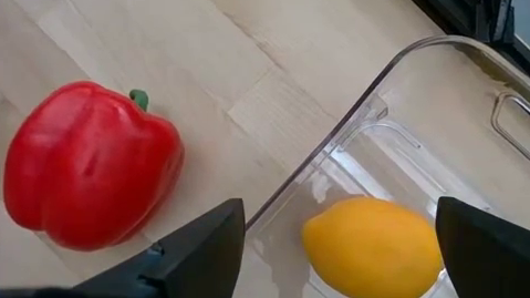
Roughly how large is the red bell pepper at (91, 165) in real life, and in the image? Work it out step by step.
Real size ≈ 7.7 cm
Endpoints: (55, 240), (125, 97)
Apparent size = sqrt((125 - 55)^2 + (240 - 97)^2) = 159 px
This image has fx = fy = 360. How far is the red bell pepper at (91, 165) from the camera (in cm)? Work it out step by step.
Depth = focal length * real size / apparent size = 360 * 7.7 / 159 = 17.4 cm
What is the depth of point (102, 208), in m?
0.169
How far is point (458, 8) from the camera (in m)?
0.238
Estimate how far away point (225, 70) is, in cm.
24.3
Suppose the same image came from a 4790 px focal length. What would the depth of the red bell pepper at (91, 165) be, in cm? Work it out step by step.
Depth = focal length * real size / apparent size = 4790 * 7.7 / 159 = 232.0 cm
